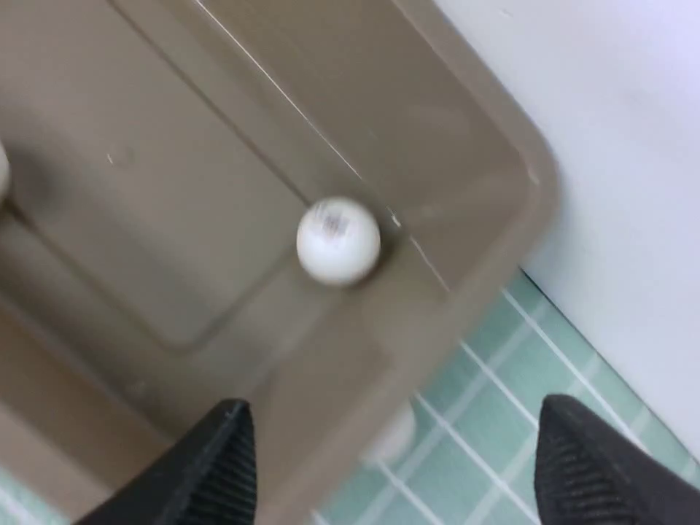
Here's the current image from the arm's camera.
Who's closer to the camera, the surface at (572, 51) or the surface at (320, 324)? The surface at (572, 51)
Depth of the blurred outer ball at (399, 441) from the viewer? 31.2 centimeters
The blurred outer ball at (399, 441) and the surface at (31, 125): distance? 22.1 centimeters
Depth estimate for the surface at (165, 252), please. 31.7 centimeters
